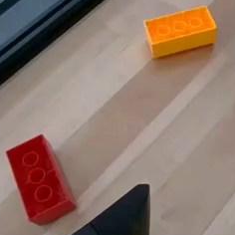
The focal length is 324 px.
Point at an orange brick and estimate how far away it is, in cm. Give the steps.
Position in the image: (179, 31)
Opposite edges: (146, 41), (215, 23)
Apparent span = √((215 - 146)² + (41 - 23)²) = 71 px
Physical span ≈ 6.8 cm
Depth = focal length · physical span / apparent span = 324 · 6.8 / 71 = 31.0 cm
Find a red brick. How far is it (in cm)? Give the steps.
Position in the image: (41, 176)
Opposite edges: (23, 143), (55, 219)
Apparent span = √((55 - 23)² + (219 - 143)²) = 82 px
Physical span ≈ 6.7 cm
Depth = focal length · physical span / apparent span = 324 · 6.7 / 82 = 26.5 cm
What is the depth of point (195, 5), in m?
0.349
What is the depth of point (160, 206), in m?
0.253
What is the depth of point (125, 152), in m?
0.276
